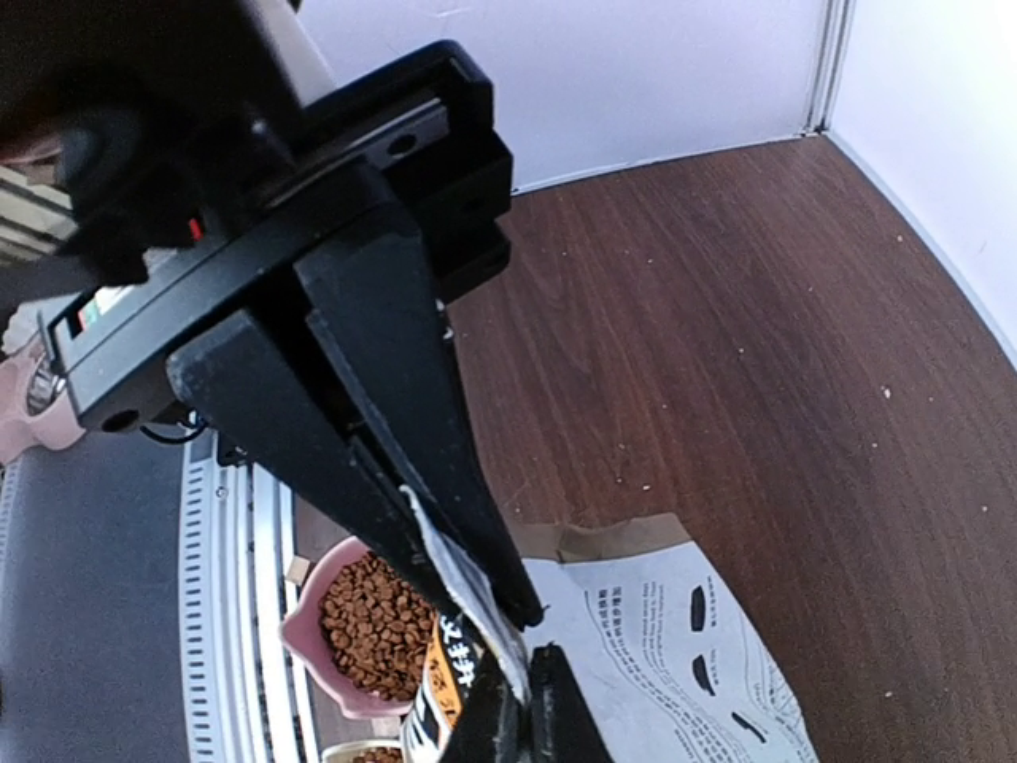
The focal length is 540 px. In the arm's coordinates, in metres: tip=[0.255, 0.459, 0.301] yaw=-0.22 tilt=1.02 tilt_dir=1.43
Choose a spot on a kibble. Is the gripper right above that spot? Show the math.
Kibble: at (374, 628)
Going straight down, the gripper lands at: (579, 691)
Offset right in the picture ≈ -0.127 m
Offset up in the picture ≈ 0.038 m
Picture right, in the arm's axes = (cos(yaw), sin(yaw)) = (cos(-0.22), sin(-0.22)) = (0.976, -0.218)
Picture up, in the arm's axes = (-sin(yaw), cos(yaw)) = (0.218, 0.976)
Move = offset right × picture right + offset up × picture up = -0.127 × (0.976, -0.218) + 0.038 × (0.218, 0.976) = (-0.116, 0.065) m
Target = tip + move = (0.255, 0.459) + (-0.116, 0.065) = (0.139, 0.524) m
Distance to move = √((-0.116)² + 0.065²) = 0.133 m
Lined up (within 0.02 m)? 0.133 ≥ 0.02, so no
